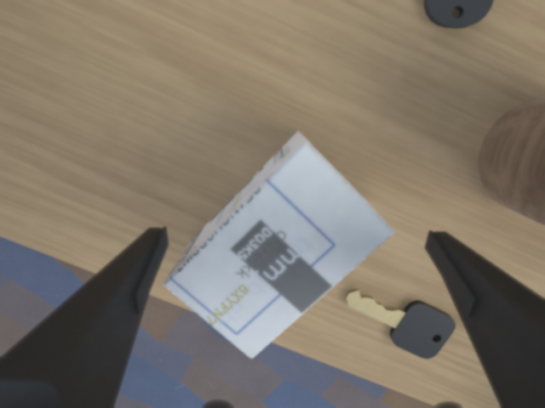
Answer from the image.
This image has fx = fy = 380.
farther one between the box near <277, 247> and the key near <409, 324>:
The key.
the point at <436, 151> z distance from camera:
149 millimetres.
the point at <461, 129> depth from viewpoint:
147 millimetres.
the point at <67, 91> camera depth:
146 millimetres.
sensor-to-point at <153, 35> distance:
140 millimetres.
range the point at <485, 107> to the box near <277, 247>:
98 millimetres.
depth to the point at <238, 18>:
138 millimetres.
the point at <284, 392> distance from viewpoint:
180 millimetres.
